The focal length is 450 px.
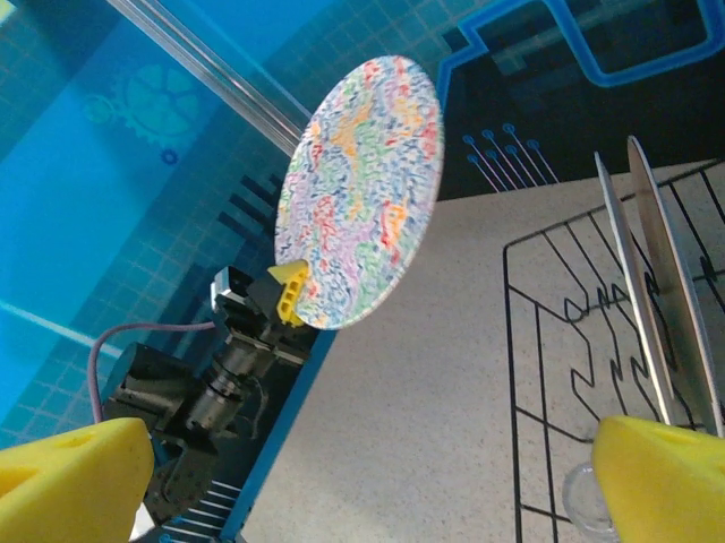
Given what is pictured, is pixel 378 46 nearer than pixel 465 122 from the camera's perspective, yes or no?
Yes

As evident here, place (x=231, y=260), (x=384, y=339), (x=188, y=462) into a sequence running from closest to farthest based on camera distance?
(x=188, y=462)
(x=384, y=339)
(x=231, y=260)

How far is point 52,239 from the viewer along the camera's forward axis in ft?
2.182

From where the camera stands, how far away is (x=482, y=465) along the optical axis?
527 mm

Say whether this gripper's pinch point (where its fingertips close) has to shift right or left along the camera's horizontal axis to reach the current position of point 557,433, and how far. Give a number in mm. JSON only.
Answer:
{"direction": "right", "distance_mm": 212}

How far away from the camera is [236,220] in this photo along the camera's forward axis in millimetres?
838

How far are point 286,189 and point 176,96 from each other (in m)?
0.408

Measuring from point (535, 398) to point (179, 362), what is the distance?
0.400 meters

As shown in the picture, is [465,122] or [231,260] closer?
[465,122]

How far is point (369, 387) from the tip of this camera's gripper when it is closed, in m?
0.663

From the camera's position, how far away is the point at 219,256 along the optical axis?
0.820m

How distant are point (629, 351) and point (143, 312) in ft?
2.333

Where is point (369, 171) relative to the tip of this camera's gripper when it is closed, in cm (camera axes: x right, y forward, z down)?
(0.4, 29.5, -12.6)

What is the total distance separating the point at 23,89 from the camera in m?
0.641

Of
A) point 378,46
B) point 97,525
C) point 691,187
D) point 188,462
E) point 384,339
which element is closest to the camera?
point 97,525

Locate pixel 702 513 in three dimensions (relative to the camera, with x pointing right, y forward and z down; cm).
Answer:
(5.0, 6.5, 3.5)

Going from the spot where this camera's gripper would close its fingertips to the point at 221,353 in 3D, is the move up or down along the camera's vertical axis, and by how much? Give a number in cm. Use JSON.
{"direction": "down", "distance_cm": 4.2}

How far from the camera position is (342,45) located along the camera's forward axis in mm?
638

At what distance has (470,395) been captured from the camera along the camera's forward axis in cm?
59.0

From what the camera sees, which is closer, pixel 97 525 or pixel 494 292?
pixel 97 525

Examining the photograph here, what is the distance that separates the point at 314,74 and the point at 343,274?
463mm

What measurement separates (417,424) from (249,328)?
1.033ft

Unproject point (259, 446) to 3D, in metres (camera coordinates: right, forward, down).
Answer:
(-0.206, 0.874, 0.337)

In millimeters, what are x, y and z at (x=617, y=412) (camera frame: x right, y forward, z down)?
(262, 454, 141)

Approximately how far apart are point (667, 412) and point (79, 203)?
0.782 m

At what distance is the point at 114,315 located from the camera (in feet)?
2.353

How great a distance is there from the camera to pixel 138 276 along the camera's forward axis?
739 millimetres
